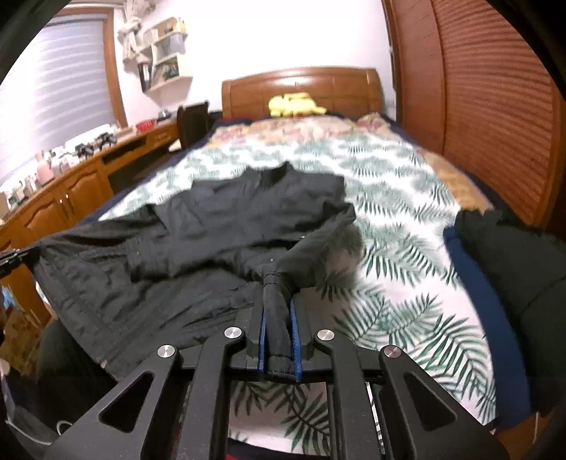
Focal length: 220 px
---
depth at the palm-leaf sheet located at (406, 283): 0.283 m
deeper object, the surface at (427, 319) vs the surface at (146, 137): The surface at (146, 137)
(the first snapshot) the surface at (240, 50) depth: 1.526 m
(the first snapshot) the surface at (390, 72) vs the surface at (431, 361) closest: The surface at (431, 361)
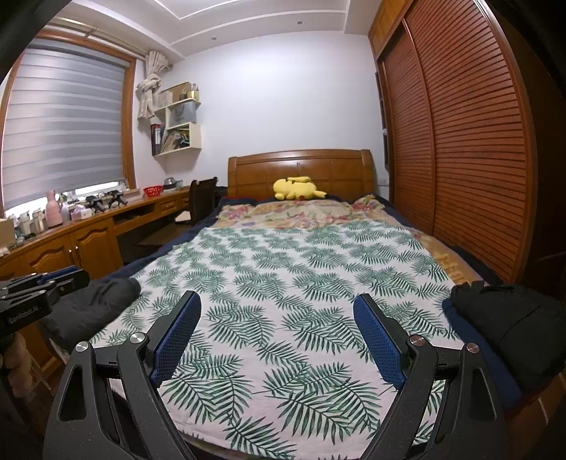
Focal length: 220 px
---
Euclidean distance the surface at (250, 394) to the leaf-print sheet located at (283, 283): 0.422 m
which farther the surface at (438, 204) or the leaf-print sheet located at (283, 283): The surface at (438, 204)
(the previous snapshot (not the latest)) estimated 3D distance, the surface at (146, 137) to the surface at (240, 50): 1.216 m
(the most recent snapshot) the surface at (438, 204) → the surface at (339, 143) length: 1.338 m
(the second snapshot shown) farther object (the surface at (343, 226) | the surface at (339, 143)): The surface at (339, 143)
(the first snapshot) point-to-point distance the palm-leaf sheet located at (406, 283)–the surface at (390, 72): 2.080 m
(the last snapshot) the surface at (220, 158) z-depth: 2.237 m
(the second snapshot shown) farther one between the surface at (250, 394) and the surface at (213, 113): The surface at (213, 113)
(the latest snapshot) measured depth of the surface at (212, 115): 2.099 m
